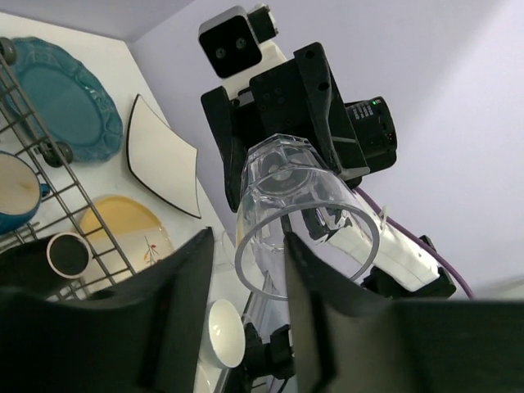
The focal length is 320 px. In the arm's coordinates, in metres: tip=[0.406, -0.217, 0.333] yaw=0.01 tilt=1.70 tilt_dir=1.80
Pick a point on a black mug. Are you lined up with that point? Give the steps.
Black mug: pixel (42, 265)
Going straight down, the gripper lands at: (248, 236)
Error right in the image ≈ 0.007 m (measured in the arm's xy plane; from this camera angle, the point appears left of the landing spot)
Error up in the image ≈ 0.094 m (measured in the arm's xy plane; from this camera angle, the point appears below the landing spot)
Image right, in the arm's axes = (cos(yaw), sin(yaw)) = (cos(0.01), sin(0.01)) = (1.000, 0.010)
Image up, in the arm's axes = (-sin(yaw), cos(yaw)) = (-0.010, 1.000)
Move = error right × image right + error up × image up = 0.007 × (1.000, 0.010) + 0.094 × (-0.010, 1.000) = (0.006, 0.094) m
Goal = tip + move = (0.406, -0.217) + (0.006, 0.094) = (0.412, -0.123) m
Distance to move = √(0.006² + 0.094²) = 0.094 m
Lined up (within 0.02 m)? 0.094 ≥ 0.02, so no
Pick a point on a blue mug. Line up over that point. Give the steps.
Blue mug: pixel (22, 192)
Going straight down, the gripper lands at: (248, 236)
Error right in the image ≈ -0.051 m
Error up in the image ≈ 0.148 m
Image right, in the arm's axes = (cos(yaw), sin(yaw)) = (cos(0.01), sin(0.01)) = (1.000, 0.010)
Image up, in the arm's axes = (-sin(yaw), cos(yaw)) = (-0.010, 1.000)
Move = error right × image right + error up × image up = -0.051 × (1.000, 0.010) + 0.148 × (-0.010, 1.000) = (-0.052, 0.147) m
Goal = tip + move = (0.406, -0.217) + (-0.052, 0.147) = (0.354, -0.070) m
Distance to move = √((-0.052)² + 0.147²) = 0.156 m
Lined up already (within 0.02 m)? 0.156 ≥ 0.02, so no
